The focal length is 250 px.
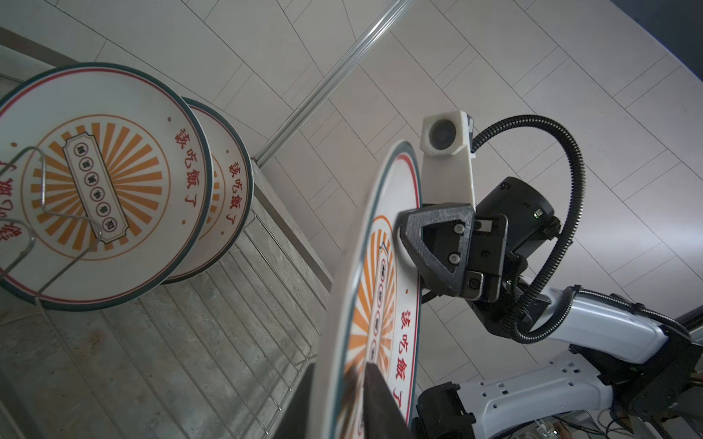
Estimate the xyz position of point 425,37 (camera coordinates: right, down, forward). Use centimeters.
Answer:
(24.9, -53.1, 70.5)

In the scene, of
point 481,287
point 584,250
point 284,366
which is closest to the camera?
point 481,287

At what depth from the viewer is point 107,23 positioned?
38.5 centimetres

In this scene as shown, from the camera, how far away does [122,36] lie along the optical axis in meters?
0.408

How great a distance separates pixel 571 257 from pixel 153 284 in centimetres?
85.2

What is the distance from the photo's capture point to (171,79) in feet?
1.646

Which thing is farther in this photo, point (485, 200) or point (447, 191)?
point (485, 200)

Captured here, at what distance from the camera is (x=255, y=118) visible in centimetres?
72.6

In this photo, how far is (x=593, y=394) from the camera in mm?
338

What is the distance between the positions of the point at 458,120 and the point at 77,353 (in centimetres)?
35.7

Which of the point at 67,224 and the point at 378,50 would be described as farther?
the point at 378,50

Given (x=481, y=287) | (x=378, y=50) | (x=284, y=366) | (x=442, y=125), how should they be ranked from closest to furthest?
(x=481, y=287) → (x=442, y=125) → (x=284, y=366) → (x=378, y=50)

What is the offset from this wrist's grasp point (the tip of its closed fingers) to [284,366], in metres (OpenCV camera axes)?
(-0.080, 0.130, 0.265)

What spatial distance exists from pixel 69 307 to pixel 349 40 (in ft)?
2.707

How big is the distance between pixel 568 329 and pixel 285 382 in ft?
1.195

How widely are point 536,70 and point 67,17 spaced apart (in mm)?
946

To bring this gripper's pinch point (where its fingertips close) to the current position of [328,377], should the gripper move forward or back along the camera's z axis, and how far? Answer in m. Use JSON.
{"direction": "back", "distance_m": 0.034}

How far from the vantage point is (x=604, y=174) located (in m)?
0.596

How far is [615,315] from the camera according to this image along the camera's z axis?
293 millimetres

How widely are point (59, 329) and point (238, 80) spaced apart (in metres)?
0.583

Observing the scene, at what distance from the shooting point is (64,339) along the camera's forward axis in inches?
7.77

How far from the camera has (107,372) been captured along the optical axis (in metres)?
0.205

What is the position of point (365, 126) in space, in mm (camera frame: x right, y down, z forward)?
(80, -313, 763)

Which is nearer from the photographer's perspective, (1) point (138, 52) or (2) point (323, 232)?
(1) point (138, 52)

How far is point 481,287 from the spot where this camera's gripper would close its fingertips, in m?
0.142

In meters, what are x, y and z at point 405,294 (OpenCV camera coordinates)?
(0.045, 0.039, 0.168)

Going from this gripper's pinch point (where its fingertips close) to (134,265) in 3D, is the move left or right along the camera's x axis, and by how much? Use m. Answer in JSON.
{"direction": "left", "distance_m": 0.159}
